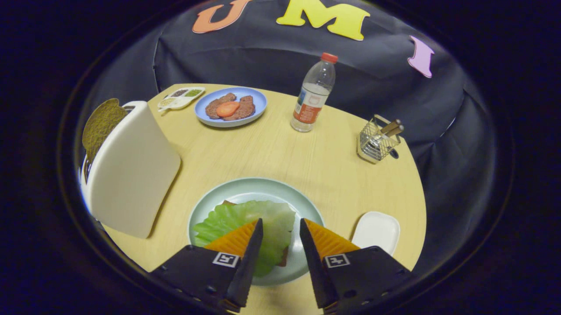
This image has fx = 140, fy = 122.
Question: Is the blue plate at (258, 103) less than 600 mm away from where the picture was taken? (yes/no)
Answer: yes

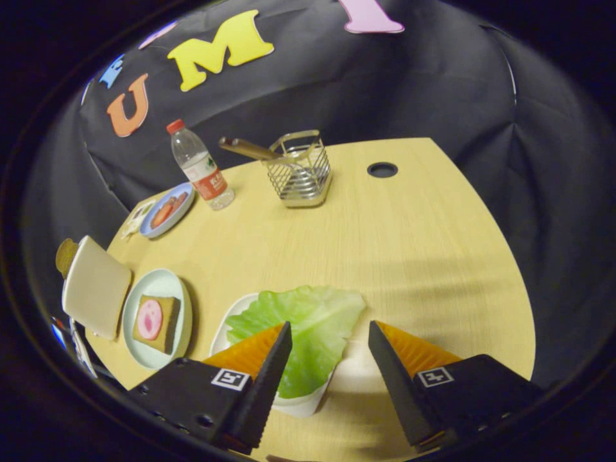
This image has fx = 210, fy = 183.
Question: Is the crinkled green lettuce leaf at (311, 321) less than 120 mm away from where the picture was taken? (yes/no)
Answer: no

